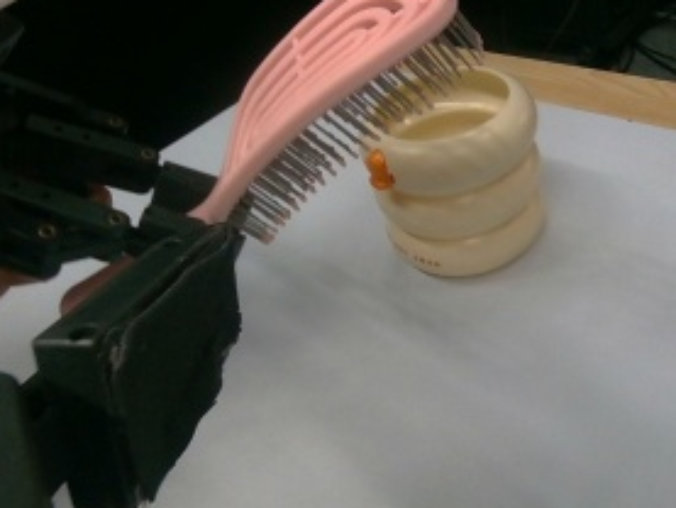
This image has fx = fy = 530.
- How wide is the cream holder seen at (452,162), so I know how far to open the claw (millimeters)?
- 96 mm
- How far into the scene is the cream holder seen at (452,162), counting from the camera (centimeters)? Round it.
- 27 cm
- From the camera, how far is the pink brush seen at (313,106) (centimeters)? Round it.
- 16 cm
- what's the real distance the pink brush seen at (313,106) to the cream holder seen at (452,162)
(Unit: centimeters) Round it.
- 11 cm
